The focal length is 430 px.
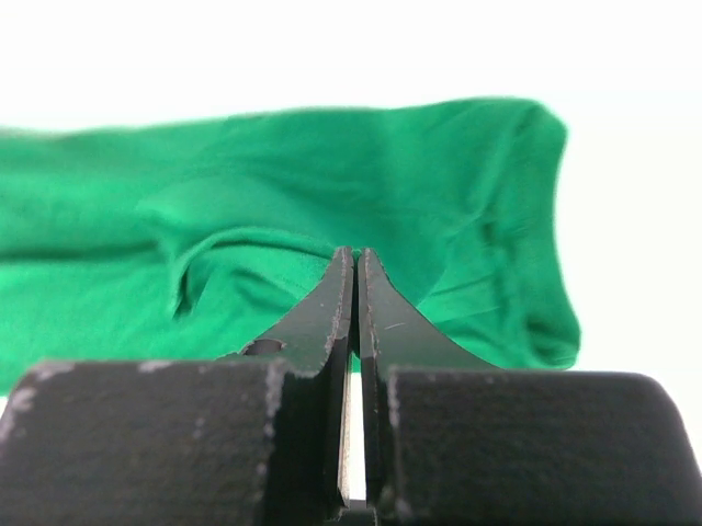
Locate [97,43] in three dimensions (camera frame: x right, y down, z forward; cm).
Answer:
(-20.1, -17.3, 32.9)

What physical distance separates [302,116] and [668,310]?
279 mm

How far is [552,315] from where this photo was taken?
28.9 cm

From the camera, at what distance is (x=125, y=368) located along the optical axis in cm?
3.9

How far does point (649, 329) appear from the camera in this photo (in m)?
0.28

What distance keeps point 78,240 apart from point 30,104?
0.12 m

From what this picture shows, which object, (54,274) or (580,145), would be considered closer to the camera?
(580,145)

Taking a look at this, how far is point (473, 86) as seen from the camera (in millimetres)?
284

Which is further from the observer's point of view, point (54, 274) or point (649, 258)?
point (54, 274)

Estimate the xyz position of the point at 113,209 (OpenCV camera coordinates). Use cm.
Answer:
(-19.3, -4.5, 33.9)

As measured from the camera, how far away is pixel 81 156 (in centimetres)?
34.1

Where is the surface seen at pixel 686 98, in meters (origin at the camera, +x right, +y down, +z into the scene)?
(0.205, -0.104, 0.263)

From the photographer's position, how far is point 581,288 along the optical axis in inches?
11.18

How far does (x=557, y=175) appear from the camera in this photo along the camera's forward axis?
11.06 inches

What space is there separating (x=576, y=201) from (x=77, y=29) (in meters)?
0.39

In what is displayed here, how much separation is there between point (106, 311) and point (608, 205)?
1.249 feet

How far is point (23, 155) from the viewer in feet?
1.12

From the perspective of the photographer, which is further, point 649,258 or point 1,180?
point 1,180

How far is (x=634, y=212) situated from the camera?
27.4cm

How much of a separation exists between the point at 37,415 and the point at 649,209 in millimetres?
323

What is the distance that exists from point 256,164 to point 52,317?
215 millimetres
